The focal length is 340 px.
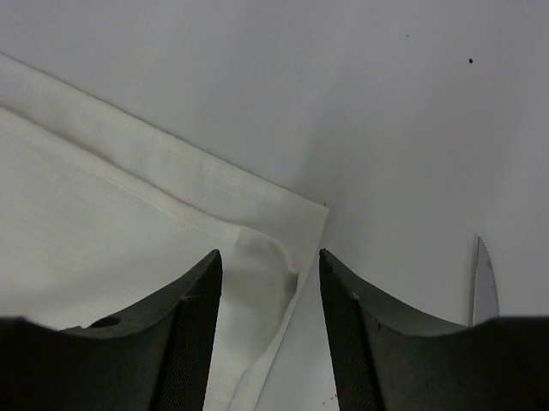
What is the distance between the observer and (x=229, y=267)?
0.596 ft

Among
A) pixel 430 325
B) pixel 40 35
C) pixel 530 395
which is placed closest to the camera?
pixel 530 395

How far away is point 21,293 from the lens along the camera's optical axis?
179mm

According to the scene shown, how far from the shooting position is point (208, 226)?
7.06 inches

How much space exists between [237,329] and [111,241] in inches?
3.28

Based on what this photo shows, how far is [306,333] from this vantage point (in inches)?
7.39

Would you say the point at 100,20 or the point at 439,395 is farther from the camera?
the point at 100,20

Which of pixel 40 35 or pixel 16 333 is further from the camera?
pixel 40 35

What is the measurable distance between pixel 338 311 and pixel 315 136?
10.5cm

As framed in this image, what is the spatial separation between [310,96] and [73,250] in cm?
15.0

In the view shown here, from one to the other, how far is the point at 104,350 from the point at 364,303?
60 millimetres

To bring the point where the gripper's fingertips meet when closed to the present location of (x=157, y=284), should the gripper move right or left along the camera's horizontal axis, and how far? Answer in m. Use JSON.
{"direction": "left", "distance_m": 0.061}

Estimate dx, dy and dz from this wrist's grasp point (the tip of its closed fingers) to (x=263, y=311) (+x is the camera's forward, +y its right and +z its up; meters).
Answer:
(0.036, -0.003, -0.037)

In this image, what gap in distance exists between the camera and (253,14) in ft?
0.563

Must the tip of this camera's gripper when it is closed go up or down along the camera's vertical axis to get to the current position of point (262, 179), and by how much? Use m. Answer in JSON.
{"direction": "up", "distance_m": 0.035}

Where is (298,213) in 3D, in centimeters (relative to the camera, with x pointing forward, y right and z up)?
(18.1, 1.4, -0.4)

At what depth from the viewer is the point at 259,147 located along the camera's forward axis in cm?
17.7

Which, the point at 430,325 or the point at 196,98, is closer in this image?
the point at 430,325

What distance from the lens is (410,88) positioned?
17.8 centimetres

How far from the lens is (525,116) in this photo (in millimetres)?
182

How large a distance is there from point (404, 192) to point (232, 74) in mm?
111

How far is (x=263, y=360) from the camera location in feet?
0.617

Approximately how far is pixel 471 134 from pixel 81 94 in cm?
20.8

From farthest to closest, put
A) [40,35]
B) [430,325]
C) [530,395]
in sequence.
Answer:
1. [40,35]
2. [430,325]
3. [530,395]

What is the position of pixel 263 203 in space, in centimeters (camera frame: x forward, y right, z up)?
(17.9, -0.5, 0.2)

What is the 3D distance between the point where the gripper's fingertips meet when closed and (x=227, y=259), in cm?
4.0

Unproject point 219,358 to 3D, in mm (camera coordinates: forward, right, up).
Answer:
(186, -30, -85)
